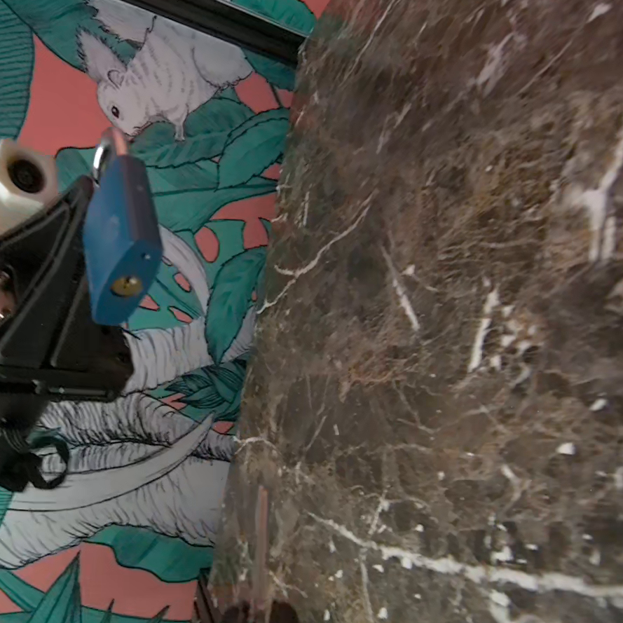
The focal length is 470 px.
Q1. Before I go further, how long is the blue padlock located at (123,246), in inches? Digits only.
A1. 2.6

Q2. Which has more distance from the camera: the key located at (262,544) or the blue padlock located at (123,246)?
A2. key

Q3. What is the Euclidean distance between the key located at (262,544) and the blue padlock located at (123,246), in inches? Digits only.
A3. 15.1

